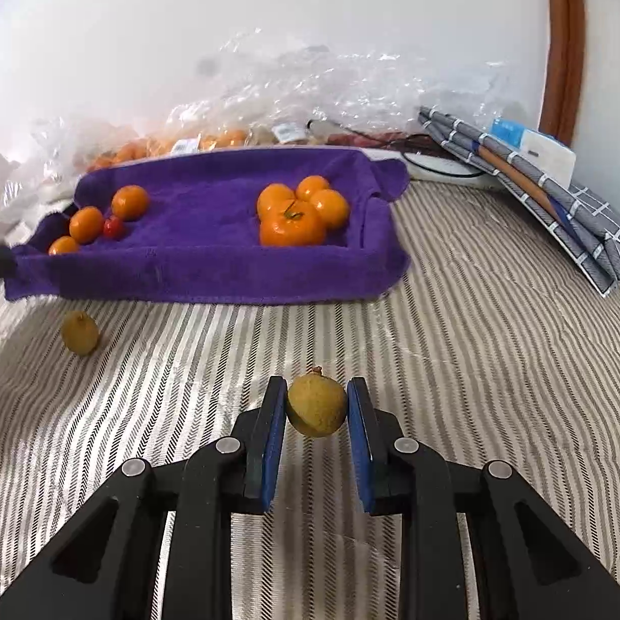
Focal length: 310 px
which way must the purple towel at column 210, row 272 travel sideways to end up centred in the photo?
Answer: right
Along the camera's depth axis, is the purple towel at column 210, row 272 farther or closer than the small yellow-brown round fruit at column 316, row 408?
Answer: farther
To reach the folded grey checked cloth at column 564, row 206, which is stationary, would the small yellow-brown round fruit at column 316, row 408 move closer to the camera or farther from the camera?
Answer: farther
